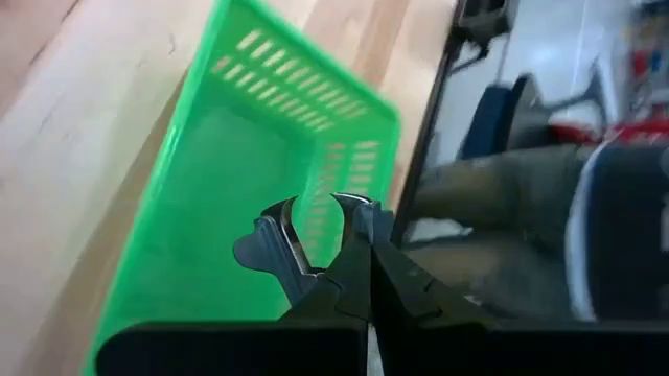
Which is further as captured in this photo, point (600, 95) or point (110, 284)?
point (600, 95)

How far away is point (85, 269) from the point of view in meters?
0.166

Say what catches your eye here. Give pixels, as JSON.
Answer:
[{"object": "dark metal staple remover", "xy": [274, 242]}]

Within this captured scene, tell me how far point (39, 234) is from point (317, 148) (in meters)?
0.168

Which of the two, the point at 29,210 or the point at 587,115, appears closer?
the point at 29,210

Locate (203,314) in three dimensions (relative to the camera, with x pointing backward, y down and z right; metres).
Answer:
(-0.203, 0.074, -0.081)

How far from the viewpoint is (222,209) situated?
204 mm

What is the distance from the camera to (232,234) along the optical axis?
0.213 metres

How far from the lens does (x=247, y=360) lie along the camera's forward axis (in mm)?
36

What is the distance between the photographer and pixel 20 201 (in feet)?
0.488

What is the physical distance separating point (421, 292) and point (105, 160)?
171 mm

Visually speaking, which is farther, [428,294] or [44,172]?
[44,172]

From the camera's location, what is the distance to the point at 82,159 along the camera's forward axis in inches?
6.39

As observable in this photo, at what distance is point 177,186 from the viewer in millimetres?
190

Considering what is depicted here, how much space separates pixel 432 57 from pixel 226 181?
274 mm

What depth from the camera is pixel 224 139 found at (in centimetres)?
20.5

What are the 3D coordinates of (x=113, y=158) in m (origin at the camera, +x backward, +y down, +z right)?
(-0.172, -0.017, -0.115)

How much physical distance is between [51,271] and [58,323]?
26mm
